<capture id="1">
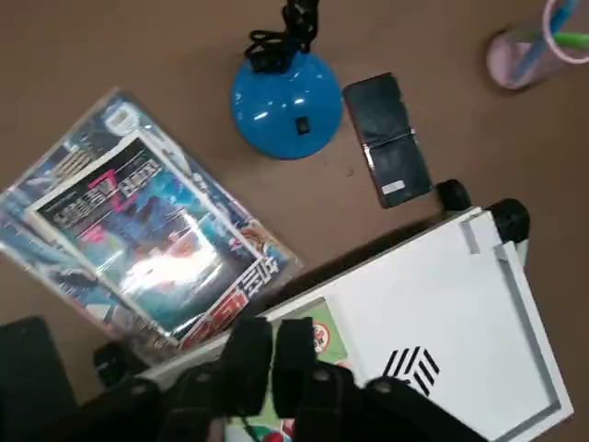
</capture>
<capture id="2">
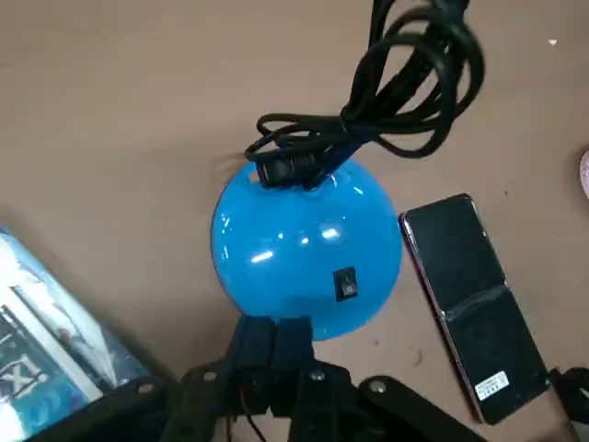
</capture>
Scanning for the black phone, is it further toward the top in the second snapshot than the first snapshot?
no
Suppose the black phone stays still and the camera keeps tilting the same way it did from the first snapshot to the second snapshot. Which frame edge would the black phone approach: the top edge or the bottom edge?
the bottom edge
